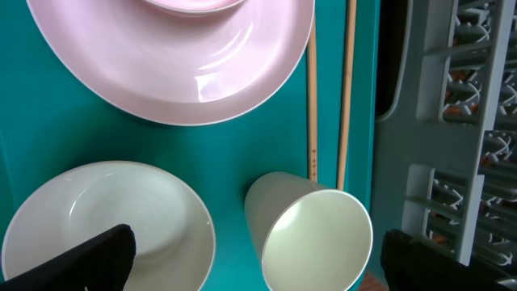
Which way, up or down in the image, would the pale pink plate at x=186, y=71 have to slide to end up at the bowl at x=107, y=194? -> Down
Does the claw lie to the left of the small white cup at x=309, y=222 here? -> Yep
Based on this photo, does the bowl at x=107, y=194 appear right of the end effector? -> Nope
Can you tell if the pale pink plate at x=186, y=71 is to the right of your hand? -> Nope
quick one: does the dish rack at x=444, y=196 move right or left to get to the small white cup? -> Left
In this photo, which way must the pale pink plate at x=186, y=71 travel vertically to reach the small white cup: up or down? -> Down
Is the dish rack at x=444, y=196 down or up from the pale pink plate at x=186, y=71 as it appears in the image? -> Down
